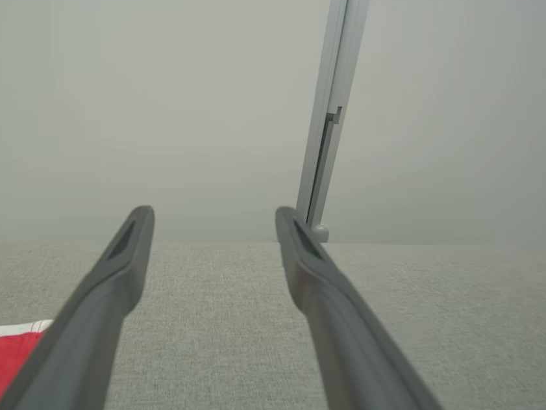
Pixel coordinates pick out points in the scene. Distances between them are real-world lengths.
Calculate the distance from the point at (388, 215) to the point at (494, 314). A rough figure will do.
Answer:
452 mm.
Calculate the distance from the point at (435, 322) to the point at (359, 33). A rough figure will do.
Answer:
499 mm.
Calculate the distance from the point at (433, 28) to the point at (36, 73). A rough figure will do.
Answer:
721 mm.
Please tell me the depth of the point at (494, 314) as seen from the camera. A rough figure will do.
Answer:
327 mm.
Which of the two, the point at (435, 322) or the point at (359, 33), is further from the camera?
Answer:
The point at (359, 33).
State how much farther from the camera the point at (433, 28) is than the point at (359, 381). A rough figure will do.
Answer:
549 mm.
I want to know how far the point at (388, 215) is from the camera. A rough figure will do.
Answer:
768 mm.
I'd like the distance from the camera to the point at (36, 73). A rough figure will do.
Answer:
483 mm.
